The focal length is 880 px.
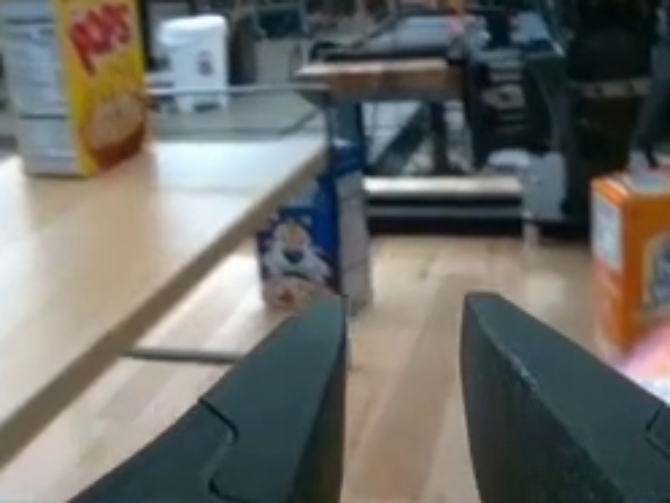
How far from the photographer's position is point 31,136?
18.53 inches

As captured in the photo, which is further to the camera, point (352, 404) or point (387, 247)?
point (387, 247)

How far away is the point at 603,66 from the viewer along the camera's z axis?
55.3 cm

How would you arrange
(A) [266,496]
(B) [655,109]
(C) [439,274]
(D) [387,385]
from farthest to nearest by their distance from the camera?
(C) [439,274] → (D) [387,385] → (B) [655,109] → (A) [266,496]

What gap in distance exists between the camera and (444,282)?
0.682 meters

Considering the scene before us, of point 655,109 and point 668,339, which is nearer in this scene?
point 668,339

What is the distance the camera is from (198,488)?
0.062 metres

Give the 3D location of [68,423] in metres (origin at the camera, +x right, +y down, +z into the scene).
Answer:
(-0.158, 0.101, 0.528)

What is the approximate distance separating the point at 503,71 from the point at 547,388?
1.728ft

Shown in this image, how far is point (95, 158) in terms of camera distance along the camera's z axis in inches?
18.77

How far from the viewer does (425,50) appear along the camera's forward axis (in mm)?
1899

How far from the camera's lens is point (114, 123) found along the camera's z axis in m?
0.490

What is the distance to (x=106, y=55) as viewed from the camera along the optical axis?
1.575 feet

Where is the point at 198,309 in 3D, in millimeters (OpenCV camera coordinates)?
(-103, 43, 664)

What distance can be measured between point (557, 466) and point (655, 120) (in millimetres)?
465

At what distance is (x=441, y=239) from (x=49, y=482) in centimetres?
41.3

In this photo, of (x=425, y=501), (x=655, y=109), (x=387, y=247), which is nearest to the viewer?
(x=425, y=501)

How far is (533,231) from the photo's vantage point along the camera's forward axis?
741mm

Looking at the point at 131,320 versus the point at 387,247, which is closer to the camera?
the point at 131,320

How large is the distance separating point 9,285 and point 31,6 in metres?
0.182

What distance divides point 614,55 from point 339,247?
0.222 meters

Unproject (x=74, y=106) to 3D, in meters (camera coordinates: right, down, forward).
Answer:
(-0.138, -0.077, 0.457)

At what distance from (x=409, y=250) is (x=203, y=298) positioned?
7.20 inches
